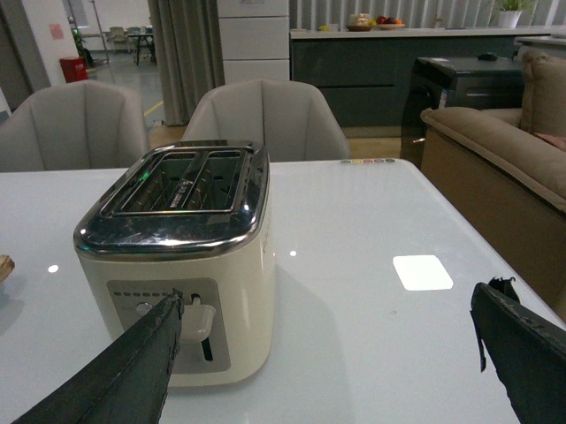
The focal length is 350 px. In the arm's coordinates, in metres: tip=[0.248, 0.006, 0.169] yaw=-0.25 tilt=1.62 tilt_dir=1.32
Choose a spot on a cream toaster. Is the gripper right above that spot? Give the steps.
Cream toaster: at (177, 265)
Spot straight below the gripper: below the image
Error right in the image: about -0.088 m
Error up in the image: about 0.128 m
Image right, in the arm's axes = (cos(yaw), sin(yaw)) = (cos(-0.25), sin(-0.25)) = (0.969, -0.247)
Image up, in the arm's axes = (-sin(yaw), cos(yaw)) = (0.247, 0.969)
Move = error right * image right + error up * image up = -0.088 * (0.969, -0.247) + 0.128 * (0.247, 0.969) = (-0.054, 0.146) m
Goal = tip + move = (0.248, 0.006) + (-0.054, 0.146) = (0.194, 0.152) m
Length of the move = sqrt((-0.054)^2 + 0.146^2) = 0.156 m
Lined up (within 0.02 m)? 0.156 >= 0.02, so no
